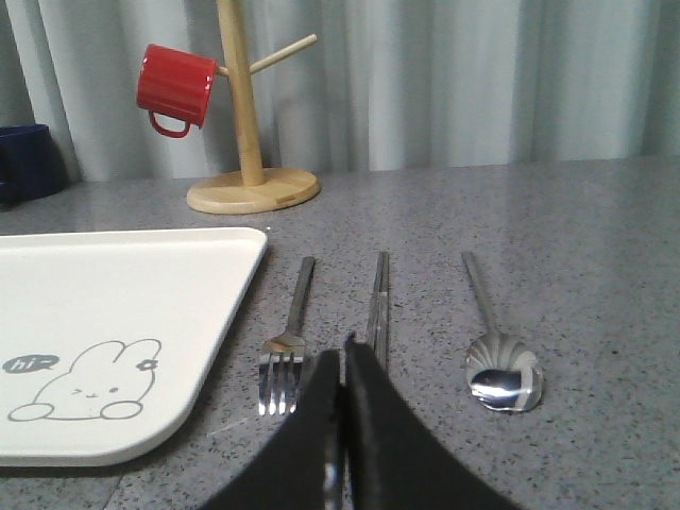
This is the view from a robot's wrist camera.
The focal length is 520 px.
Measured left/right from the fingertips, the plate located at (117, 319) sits 150 mm left.
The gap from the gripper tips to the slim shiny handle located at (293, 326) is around 214 mm.
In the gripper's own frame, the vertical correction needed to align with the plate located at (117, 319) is 99 mm down.
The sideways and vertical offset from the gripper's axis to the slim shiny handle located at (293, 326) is 31 mm left and 93 mm down.
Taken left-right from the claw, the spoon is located 80 mm right.
